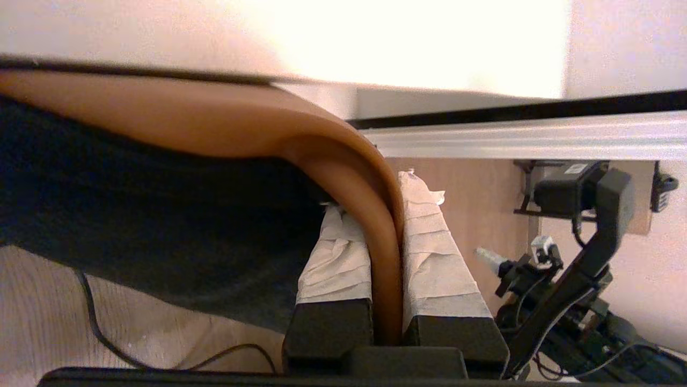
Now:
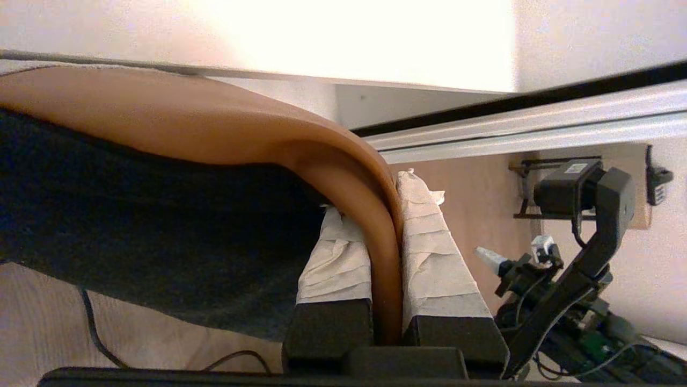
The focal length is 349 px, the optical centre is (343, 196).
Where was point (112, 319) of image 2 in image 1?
[113, 308]
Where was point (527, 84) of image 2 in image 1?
[573, 90]
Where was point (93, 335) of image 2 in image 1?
[93, 325]
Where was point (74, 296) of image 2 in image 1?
[73, 283]
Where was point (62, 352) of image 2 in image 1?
[60, 342]
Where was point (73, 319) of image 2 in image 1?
[71, 307]
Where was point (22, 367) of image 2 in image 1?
[17, 357]
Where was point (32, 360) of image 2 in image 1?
[28, 351]
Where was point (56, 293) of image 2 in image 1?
[54, 279]
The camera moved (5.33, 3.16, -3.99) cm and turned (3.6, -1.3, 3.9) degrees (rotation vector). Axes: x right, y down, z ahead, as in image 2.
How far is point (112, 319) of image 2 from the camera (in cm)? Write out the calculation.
Match in image 1: (113, 308)
Lens distortion: small
Without the rotation = (113, 308) rotated by (-3.6, 1.3, -3.9) degrees = (128, 346)
Shift in y = 346 - 319 = 27 px
Pixels from centre = 346 - 196 = 150 px
Depth = (focal length * move down - pixels from centre * move ahead) / shift = (349 * 3.16 - 150 * (-3.99)) / 27 = (1102.84 - (-598.5)) / 27 = 1701.34 / 27 = 63.0 cm
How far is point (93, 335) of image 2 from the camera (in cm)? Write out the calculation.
Match in image 1: (93, 325)
Lens distortion: small
Without the rotation = (93, 325) rotated by (-3.6, 1.3, -3.9) degrees = (108, 365)
Shift in y = 365 - 335 = 30 px
Pixels from centre = 365 - 196 = 169 px
Depth = (focal length * move down - pixels from centre * move ahead) / shift = (349 * 3.16 - 169 * (-3.99)) / 30 = (1102.84 - (-674.31)) / 30 = 1777.15 / 30 = 59.2 cm
